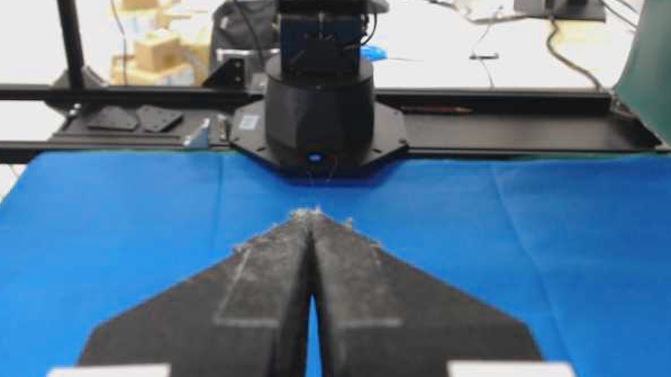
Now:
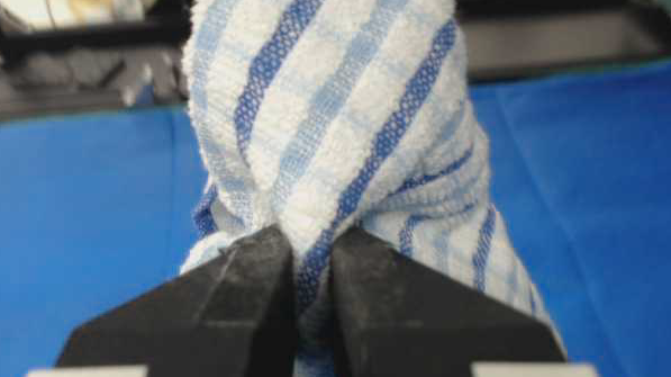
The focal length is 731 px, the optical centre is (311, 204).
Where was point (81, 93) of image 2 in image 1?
[146, 135]
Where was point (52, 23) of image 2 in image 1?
[125, 81]
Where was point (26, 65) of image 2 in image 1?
[99, 112]
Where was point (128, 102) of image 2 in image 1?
[186, 145]
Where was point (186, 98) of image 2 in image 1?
[234, 146]
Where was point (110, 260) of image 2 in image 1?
[165, 255]
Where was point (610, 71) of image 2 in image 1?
[588, 159]
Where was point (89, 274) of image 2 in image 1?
[147, 262]
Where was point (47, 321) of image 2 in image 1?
[111, 292]
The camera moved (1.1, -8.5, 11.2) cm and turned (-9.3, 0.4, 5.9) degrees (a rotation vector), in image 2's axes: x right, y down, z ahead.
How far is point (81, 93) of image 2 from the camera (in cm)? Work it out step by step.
Match in image 1: (146, 135)
Lens distortion: small
With the camera's turn undone = (146, 135) rotated by (9.3, -0.4, -5.9) degrees = (123, 31)
Parallax in y = 31 - 93 = -62 px
Pixels from centre = 31 - 204 = -173 px
Depth = (focal length * move down - pixels from centre * move ahead) / parallax = (731 * (-8.5) - (-173) * 11.2) / (-62) = (-6213.5 - (-1937.6)) / (-62) = -4275.9 / (-62) = 69.0 cm
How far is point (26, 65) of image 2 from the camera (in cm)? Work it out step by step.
Match in image 1: (99, 112)
Lens distortion: small
With the camera's turn undone = (99, 112) rotated by (9.3, -0.4, -5.9) degrees = (72, 11)
Parallax in y = 11 - 65 = -54 px
Pixels from centre = 11 - 204 = -193 px
Depth = (focal length * move down - pixels from centre * move ahead) / parallax = (731 * (-8.5) - (-193) * 11.2) / (-54) = (-6213.5 - (-2161.6)) / (-54) = -4051.9 / (-54) = 75.0 cm
